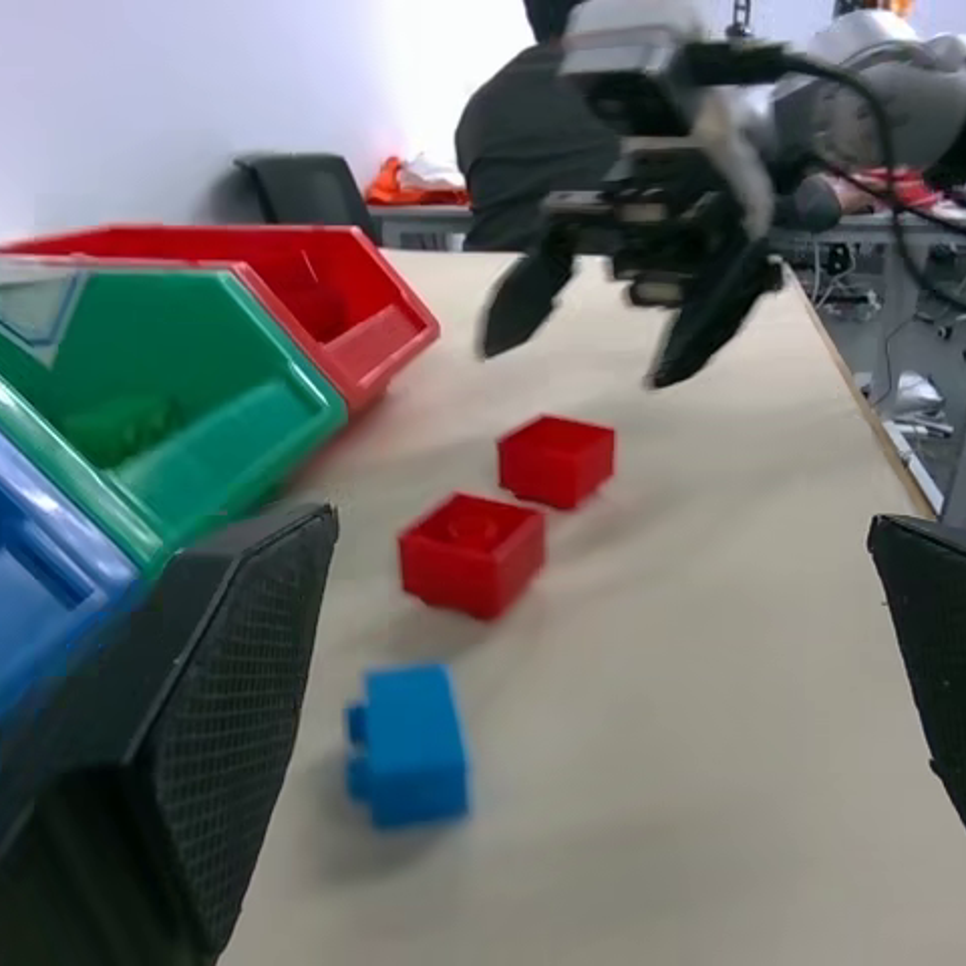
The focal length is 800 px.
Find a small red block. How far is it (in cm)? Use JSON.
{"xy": [475, 552], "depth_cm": 22.7}
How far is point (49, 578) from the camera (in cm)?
16.7
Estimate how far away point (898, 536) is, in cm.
9.6
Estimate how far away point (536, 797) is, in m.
0.166
